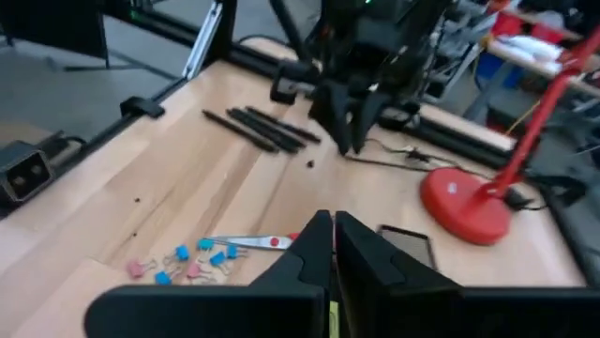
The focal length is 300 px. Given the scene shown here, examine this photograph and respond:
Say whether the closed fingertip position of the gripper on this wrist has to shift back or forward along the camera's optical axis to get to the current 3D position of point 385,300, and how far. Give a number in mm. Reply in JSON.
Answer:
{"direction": "back", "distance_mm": 52}

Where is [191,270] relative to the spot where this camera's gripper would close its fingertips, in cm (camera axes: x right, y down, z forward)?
(-12.3, 8.4, 19.9)

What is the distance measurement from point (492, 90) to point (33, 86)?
9.395 feet

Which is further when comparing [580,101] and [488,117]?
[580,101]

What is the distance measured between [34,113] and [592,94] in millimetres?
3042

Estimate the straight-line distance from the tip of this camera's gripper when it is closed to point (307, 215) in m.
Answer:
0.301

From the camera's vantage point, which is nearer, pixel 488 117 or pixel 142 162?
pixel 142 162

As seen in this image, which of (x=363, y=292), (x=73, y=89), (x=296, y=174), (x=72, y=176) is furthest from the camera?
(x=73, y=89)

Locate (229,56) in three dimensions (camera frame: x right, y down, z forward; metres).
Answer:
(-0.151, -0.236, 0.627)

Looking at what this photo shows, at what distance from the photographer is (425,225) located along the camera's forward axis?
1.493ft

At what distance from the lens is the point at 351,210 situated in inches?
17.13

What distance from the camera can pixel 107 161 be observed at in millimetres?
376

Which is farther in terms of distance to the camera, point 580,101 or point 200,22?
point 580,101

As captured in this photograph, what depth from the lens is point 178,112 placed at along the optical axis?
0.481m

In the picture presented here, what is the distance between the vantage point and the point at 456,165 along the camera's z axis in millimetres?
588

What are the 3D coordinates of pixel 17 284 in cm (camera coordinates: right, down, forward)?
(-24.8, 9.9, 26.2)

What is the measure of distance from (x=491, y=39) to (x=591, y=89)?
624mm

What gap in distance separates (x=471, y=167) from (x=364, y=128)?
0.385 meters

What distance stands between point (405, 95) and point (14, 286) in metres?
0.436

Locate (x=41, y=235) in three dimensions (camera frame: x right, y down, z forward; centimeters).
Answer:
(-25.6, 6.4, 29.4)

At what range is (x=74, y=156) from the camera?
1.197 ft

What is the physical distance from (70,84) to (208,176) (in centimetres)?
176.0

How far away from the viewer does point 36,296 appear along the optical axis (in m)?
0.259

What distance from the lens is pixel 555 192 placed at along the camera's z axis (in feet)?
1.984

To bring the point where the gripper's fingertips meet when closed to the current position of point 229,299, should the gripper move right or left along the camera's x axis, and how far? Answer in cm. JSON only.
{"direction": "left", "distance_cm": 1.9}

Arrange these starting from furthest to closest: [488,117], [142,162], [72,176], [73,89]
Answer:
[488,117], [73,89], [142,162], [72,176]

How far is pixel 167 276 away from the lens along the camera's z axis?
29.8cm
